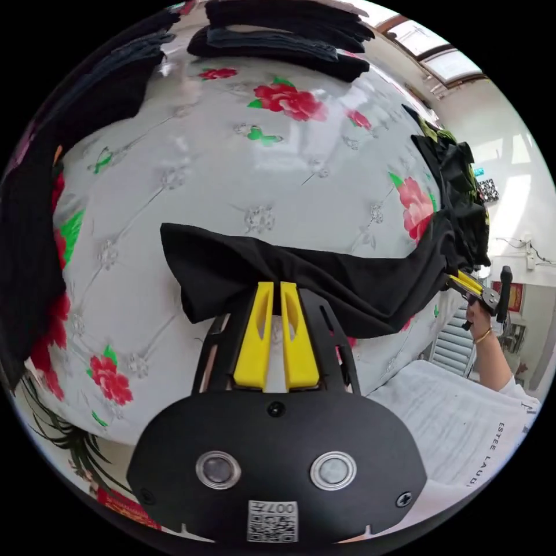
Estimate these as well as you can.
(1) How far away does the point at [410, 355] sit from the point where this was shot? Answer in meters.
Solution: Roughly 0.319 m.
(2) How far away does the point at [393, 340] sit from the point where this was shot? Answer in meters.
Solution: Roughly 0.290 m.
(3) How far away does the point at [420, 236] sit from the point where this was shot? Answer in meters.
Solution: Roughly 0.314 m.
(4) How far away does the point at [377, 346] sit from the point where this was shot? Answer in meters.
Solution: Roughly 0.272 m.
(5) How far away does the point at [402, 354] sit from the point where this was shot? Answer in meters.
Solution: Roughly 0.305 m.
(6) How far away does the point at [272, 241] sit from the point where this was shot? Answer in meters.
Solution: Roughly 0.210 m.
